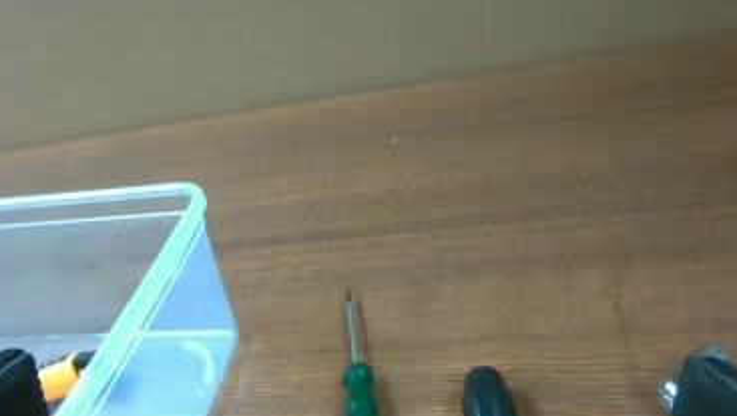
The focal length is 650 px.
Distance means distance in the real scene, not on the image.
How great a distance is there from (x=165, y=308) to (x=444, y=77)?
41.8 cm

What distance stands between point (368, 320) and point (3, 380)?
0.297 meters

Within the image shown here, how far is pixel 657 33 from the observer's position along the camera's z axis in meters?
0.587

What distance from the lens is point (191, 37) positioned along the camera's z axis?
0.618 metres

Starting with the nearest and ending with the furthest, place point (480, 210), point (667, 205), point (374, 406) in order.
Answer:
point (374, 406), point (667, 205), point (480, 210)

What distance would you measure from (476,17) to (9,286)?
43.3 centimetres

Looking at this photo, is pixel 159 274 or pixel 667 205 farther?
pixel 667 205

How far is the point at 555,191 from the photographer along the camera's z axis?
43.9cm

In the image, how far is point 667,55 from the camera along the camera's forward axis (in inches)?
22.45

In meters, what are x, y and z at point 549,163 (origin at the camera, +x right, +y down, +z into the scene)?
(0.129, -0.032, 0.467)

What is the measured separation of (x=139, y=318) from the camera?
0.260m

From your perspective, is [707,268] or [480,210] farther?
[480,210]

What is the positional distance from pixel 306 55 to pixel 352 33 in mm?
51

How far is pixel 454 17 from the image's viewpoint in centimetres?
58.9

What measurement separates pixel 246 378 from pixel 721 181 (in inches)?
12.31

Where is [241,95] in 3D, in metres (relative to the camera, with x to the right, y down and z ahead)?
(-0.128, -0.115, 0.652)

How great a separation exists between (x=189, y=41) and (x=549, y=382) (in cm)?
46.7

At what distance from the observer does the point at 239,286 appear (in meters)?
0.423

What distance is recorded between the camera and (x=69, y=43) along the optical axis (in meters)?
0.630

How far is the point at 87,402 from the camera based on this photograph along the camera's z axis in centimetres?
22.9

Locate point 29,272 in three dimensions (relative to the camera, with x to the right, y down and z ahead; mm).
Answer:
(-201, 38, 387)

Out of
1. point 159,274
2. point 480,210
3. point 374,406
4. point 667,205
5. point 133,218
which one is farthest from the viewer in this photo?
point 480,210

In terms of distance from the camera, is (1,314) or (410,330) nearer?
(410,330)
